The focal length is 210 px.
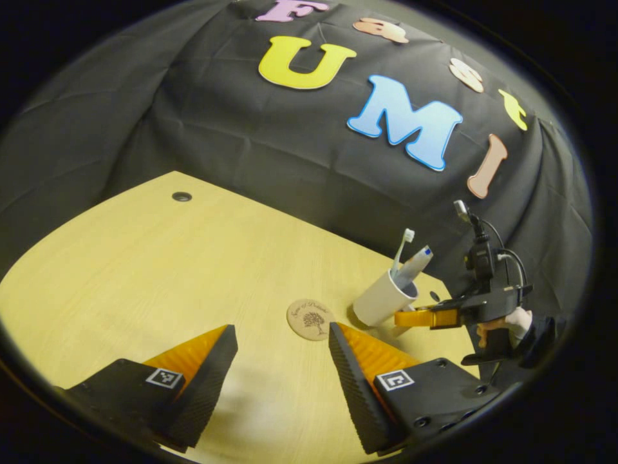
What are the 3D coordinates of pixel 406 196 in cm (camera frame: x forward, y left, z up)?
(74.0, -39.3, 16.1)

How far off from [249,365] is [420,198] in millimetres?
823

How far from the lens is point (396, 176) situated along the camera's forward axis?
717mm

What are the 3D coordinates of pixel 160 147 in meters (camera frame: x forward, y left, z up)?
(0.662, 0.654, 0.444)

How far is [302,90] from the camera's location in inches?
23.48

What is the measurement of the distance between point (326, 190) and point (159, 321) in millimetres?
714

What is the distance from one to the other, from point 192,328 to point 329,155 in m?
0.730

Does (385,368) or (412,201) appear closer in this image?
(385,368)

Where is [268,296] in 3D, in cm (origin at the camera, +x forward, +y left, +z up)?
(33.3, 6.8, -12.8)

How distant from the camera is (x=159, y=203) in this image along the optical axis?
0.394 meters

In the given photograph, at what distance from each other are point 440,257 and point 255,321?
0.885 m

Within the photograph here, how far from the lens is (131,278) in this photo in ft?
0.711

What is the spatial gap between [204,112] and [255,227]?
24.47 inches

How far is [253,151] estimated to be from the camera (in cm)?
70.9

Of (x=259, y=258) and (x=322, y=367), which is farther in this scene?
(x=259, y=258)

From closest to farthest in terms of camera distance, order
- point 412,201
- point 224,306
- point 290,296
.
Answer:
1. point 224,306
2. point 290,296
3. point 412,201

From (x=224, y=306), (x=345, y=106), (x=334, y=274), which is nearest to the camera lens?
(x=224, y=306)

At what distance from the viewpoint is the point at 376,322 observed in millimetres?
336

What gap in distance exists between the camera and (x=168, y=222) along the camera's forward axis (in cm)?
36.1

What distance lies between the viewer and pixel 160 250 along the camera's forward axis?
0.294 metres

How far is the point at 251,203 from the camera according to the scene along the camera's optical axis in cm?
60.8

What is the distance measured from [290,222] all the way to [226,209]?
19.5cm

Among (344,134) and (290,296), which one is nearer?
(290,296)
